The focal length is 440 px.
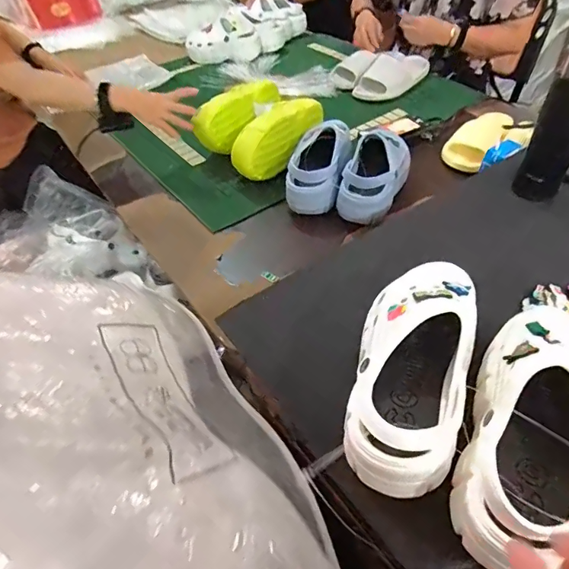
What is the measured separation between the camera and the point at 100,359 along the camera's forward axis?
271 mm

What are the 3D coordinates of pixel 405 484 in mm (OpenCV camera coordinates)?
(99, 164, 358)

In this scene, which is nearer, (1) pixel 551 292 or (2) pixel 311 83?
(1) pixel 551 292

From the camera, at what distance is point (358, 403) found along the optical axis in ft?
1.270

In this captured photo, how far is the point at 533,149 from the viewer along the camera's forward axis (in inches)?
25.48

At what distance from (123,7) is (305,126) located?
1344 mm

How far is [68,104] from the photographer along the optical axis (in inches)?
41.07

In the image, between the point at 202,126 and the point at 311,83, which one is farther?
the point at 311,83

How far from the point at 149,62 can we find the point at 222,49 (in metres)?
0.231

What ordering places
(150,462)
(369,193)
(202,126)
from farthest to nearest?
(202,126)
(369,193)
(150,462)

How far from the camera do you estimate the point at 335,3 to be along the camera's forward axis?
1.754 m

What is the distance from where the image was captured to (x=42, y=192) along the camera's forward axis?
2.901 ft

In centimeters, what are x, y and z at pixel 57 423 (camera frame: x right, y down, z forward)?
(-11.6, 7.1, 22.3)

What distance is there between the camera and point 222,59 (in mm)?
1364

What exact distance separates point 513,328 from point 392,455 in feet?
0.605

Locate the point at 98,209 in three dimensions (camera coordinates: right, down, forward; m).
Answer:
(-0.434, -0.174, 1.022)

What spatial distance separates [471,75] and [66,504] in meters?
1.551

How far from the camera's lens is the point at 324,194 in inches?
32.05

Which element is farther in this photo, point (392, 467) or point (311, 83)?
point (311, 83)

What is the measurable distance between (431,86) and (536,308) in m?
0.955

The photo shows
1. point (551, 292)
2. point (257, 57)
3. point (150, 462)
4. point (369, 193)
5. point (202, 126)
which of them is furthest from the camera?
point (257, 57)

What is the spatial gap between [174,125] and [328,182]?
1.199ft

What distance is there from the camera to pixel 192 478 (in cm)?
25.3
